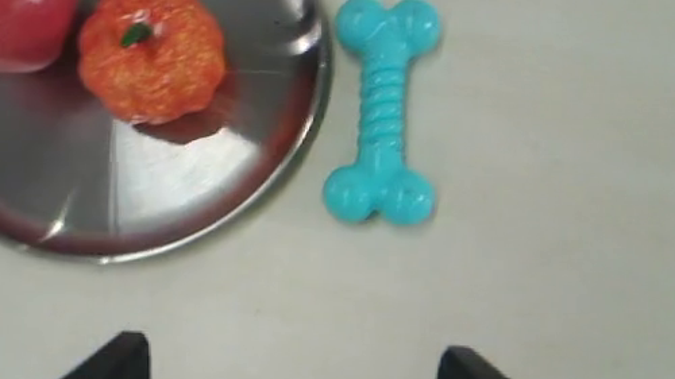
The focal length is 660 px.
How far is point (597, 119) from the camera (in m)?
0.382
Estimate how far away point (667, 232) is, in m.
0.363
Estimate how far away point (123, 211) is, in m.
0.391
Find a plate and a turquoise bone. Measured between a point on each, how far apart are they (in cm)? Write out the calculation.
Plate: at (23, 196), depth ≈ 39.9 cm
Turquoise bone: at (382, 107), depth ≈ 37.2 cm
Gap across the image ≈ 21.6 cm
Depth gap = 39.9 − 37.2 = 2.7 cm
Straight-line distance = √(gap across the image² + depth gap²) = √(21.6² + 2.7²) = 21.8 cm
